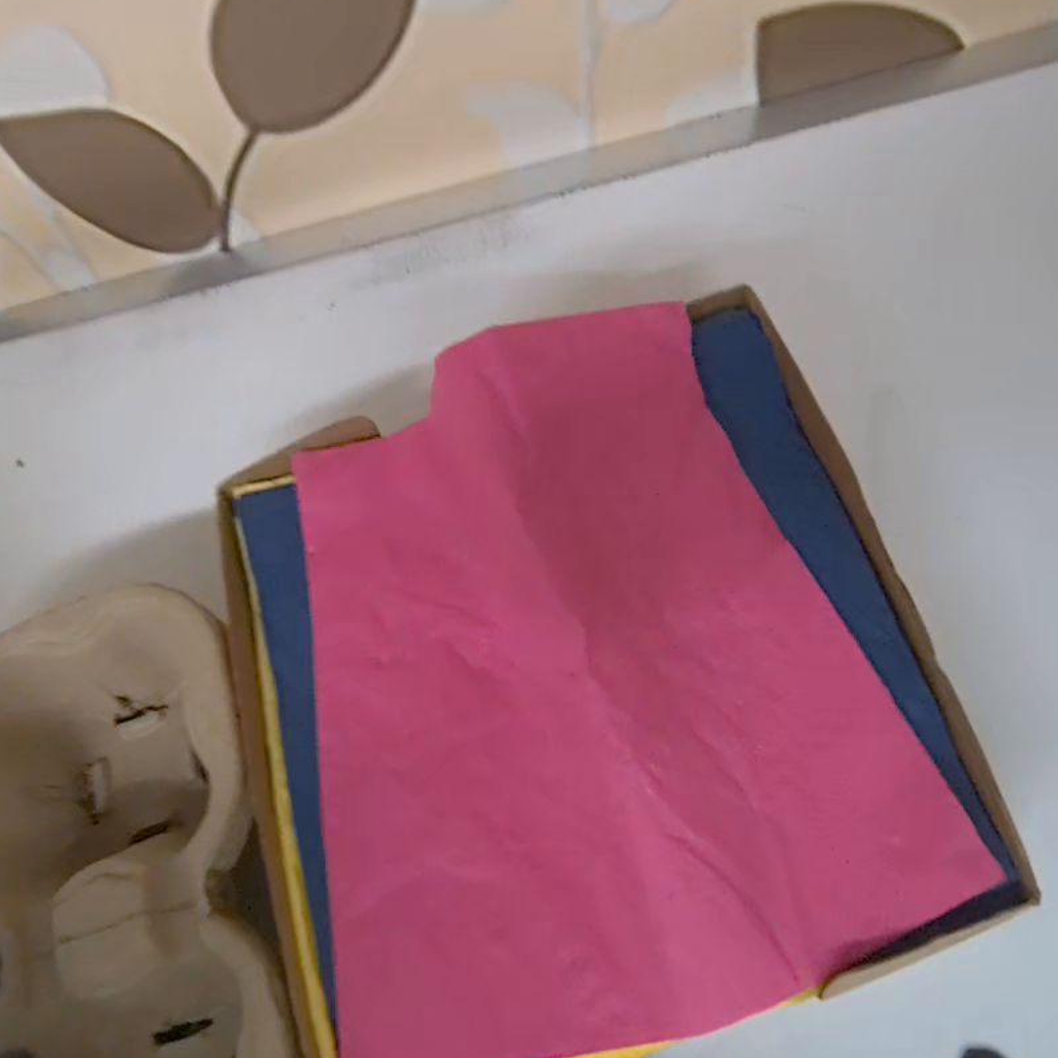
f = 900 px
Looking at the image, the bright pink paper napkin at [570, 715] is positioned relative to the spare pulp carrier at [116, 922] in this vertical direction: up.
Left/right direction to push the bright pink paper napkin at [570, 715] to the spare pulp carrier at [116, 922]: left.
